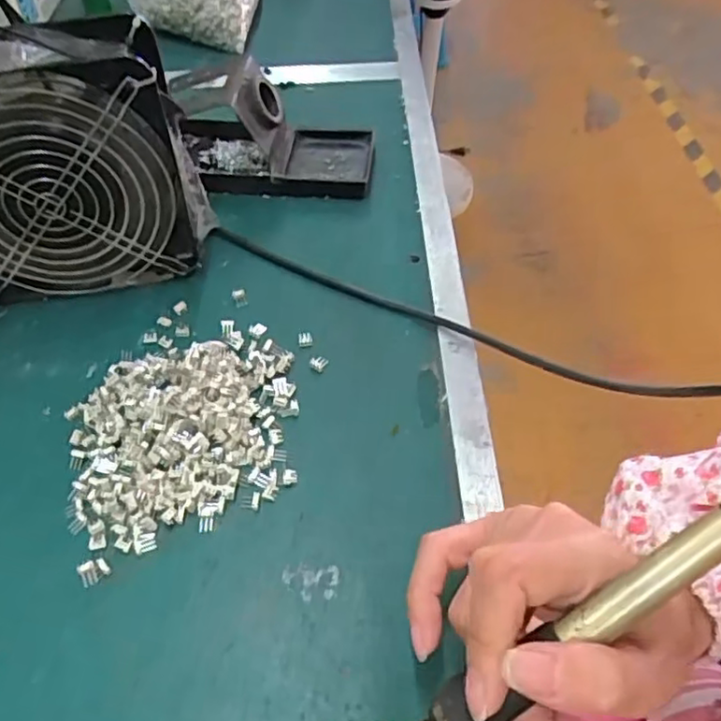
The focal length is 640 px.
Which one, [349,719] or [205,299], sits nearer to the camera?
[349,719]

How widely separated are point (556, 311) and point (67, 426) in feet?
4.530

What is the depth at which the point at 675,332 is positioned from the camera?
63.11 inches

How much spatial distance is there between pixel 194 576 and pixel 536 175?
163.7cm

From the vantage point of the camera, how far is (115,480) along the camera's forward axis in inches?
12.60

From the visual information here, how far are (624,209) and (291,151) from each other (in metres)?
1.411

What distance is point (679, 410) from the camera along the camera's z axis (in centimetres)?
121.6

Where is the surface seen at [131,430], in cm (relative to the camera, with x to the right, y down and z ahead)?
(-12.4, 3.8, 33.7)

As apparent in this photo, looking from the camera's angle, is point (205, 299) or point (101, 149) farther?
point (205, 299)

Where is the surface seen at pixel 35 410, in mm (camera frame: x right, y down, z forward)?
(-186, 29, 350)

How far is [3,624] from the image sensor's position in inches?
10.91

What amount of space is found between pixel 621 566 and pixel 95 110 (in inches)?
12.13

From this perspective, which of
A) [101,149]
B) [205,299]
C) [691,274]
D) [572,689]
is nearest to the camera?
[572,689]

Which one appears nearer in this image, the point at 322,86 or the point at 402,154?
the point at 402,154

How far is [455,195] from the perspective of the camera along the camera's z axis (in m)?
1.682

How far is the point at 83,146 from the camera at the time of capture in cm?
32.8

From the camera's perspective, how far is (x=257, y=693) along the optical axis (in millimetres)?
268

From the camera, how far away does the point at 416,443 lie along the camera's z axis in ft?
1.131

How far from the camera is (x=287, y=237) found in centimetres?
44.2

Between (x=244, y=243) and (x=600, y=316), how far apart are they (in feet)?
4.304

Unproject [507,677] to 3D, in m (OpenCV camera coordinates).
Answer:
(0.044, 0.098, 0.204)

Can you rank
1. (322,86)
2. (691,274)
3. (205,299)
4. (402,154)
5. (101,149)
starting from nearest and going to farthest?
(101,149) < (205,299) < (402,154) < (322,86) < (691,274)

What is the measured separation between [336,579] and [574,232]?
148.0 centimetres
